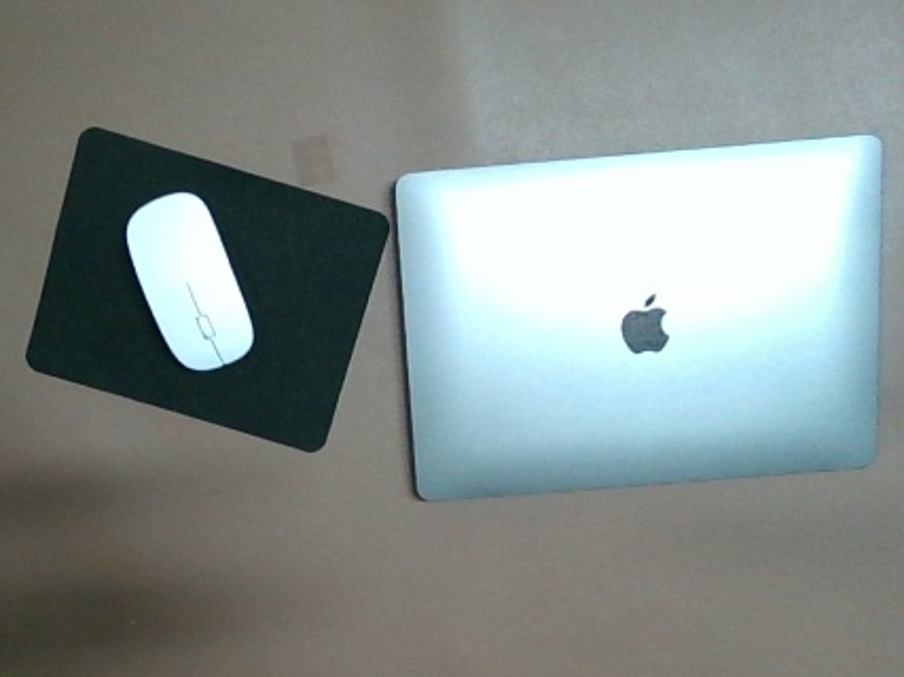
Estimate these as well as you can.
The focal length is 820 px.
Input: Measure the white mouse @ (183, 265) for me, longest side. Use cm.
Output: 11.1cm.
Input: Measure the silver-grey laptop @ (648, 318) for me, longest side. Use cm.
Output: 30.1cm.
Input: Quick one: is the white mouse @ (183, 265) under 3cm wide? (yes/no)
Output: No.
